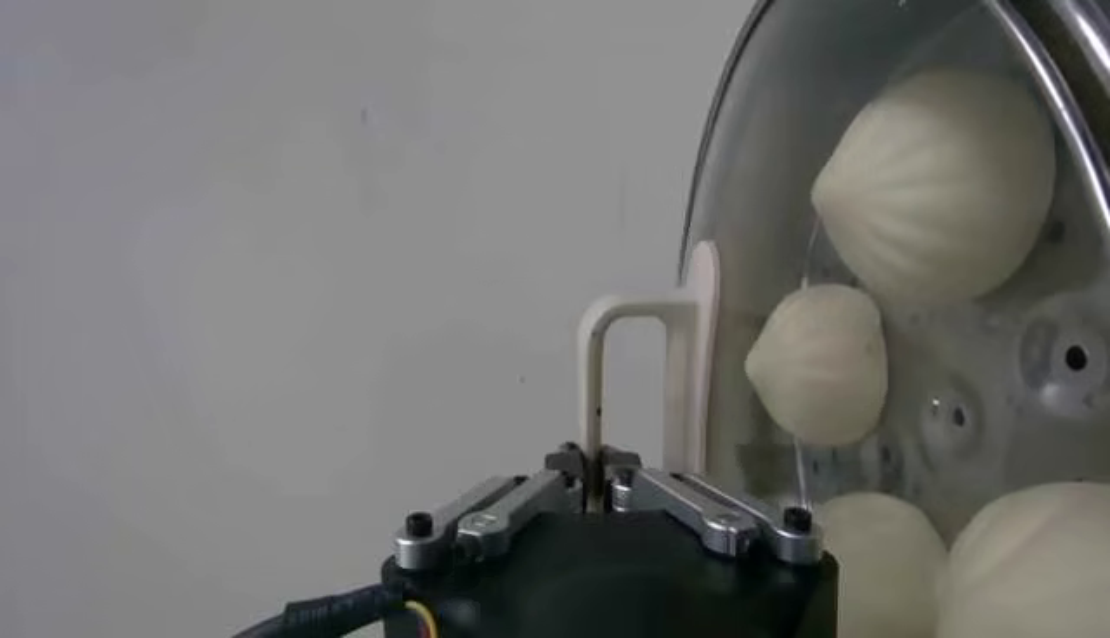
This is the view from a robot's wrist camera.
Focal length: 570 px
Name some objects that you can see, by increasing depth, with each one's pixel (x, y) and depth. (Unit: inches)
- white steamed bun: [939, 188], 6.7 in
- white steamed bun: [817, 364], 9.6 in

